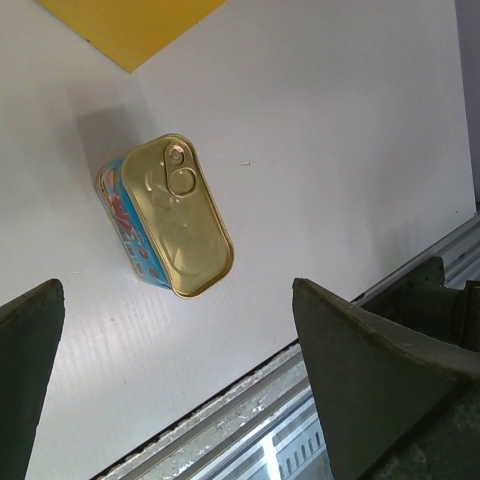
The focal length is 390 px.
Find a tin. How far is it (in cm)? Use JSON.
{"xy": [154, 192], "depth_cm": 23.5}
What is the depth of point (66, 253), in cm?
25.5
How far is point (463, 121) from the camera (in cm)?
56.8
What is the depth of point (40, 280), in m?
0.246
